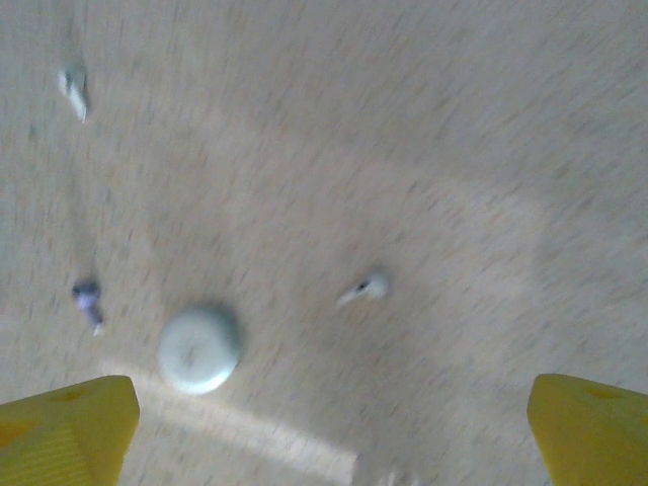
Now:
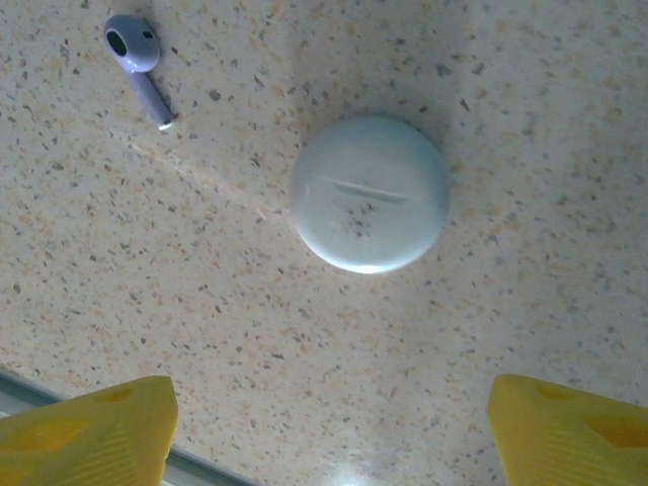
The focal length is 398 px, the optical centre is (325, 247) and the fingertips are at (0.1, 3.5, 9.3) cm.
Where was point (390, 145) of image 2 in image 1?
[198, 317]
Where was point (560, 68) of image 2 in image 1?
[275, 273]
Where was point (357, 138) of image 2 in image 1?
[184, 317]
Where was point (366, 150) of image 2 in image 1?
[187, 322]
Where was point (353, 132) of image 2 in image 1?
[183, 314]
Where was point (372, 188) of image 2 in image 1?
[191, 340]
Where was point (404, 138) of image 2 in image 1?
[207, 312]
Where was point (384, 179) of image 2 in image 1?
[196, 335]
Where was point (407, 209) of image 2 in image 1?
[209, 347]
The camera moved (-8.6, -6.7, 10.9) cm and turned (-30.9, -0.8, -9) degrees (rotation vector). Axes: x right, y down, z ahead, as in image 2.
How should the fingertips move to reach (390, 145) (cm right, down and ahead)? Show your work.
Same point in image 1: (198, 317)
Lens distortion: small
Without the rotation = (198, 317) rotated by (30.9, 0.8, 9) degrees = (204, 73)
Shift in x = 204 - 390 = -186 px
Pixels from centre = 204 - 325 = -121 px
Depth = (focal length * move right - pixels from centre * move ahead) / shift = (398 * (-8.6) - (-121) * 10.9) / (-186) = (-3422.8 - (-1318.9)) / (-186) = -2103.9 / (-186) = 11.3 cm
Right of the camera = (x - centre x) * depth / focal length = (390 - 325) * 11.3 / 398 = 1.8 cm
Down from the camera = (y - centre y) * depth / focal length = (145 - 247) * 11.3 / 398 = -2.9 cm
From the fingertips = (right, down, depth) - fingertips = (1.8, -2.9, 11.3) - (0.1, 3.5, 9.3) = (1.7, -6.4, 2.0) cm
Between the fingers? no
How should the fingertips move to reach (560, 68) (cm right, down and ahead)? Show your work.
Same point in image 1: (275, 273)
Lens distortion: small
Without the rotation = (275, 273) rotated by (30.9, 0.8, 9) degrees = (290, 35)
Shift in x = 290 - 560 = -270 px
Pixels from centre = 290 - 325 = -35 px
Depth = (focal length * move right - pixels from centre * move ahead) / shift = (398 * (-8.6) - (-35) * 10.9) / (-270) = (-3422.8 - (-381.5)) / (-270) = -3041.3 / (-270) = 11.3 cm
Right of the camera ~ 6.8 cm
Down from the camera ~ -5.2 cm
From the fingertips = (right, down, depth) - fingertips = (6.8, -5.2, 11.3) - (0.1, 3.5, 9.3) = (6.7, -8.7, 2.0) cm
Between the fingers? no
